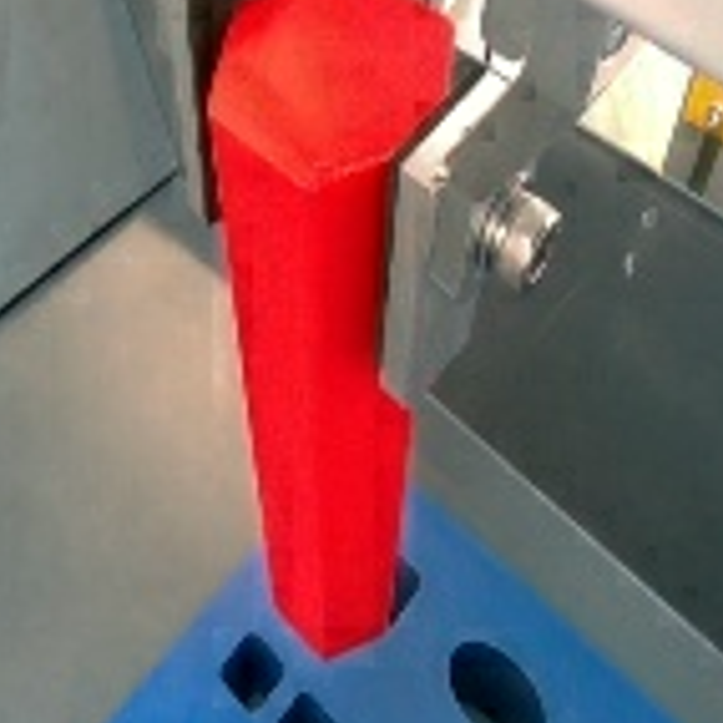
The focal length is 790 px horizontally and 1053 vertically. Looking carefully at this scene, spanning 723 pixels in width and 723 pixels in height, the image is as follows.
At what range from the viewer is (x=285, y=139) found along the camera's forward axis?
0.118 m

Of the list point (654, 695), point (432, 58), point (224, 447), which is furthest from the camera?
point (224, 447)

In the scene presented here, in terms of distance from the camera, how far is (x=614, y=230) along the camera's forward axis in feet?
1.221

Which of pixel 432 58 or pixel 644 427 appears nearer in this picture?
pixel 432 58

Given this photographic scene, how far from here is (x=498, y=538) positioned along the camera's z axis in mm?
451

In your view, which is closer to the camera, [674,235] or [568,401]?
[674,235]

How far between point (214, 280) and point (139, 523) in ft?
0.508

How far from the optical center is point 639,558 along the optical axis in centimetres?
43.9

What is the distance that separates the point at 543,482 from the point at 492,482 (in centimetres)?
2.8

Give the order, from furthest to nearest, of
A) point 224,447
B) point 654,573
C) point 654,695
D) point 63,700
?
point 224,447
point 654,573
point 654,695
point 63,700

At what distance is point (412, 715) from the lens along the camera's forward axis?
1.116 ft

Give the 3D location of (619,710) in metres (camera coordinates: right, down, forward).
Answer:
(0.112, 0.115, 0.351)

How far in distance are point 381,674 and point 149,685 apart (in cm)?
10.3

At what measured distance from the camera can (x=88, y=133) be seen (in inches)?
21.86

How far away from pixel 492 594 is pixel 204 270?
0.899 ft

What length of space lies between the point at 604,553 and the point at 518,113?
1.217ft

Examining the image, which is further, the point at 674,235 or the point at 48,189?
the point at 48,189

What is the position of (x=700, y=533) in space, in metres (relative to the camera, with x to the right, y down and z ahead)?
(0.167, 0.065, 0.406)

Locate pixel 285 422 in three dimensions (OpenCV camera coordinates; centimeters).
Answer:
(-1.6, 0.9, 16.1)

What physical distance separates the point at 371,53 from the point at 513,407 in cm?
34.9

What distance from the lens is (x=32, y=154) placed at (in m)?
0.530

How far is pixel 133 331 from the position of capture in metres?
0.512

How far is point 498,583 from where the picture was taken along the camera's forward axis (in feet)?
1.240
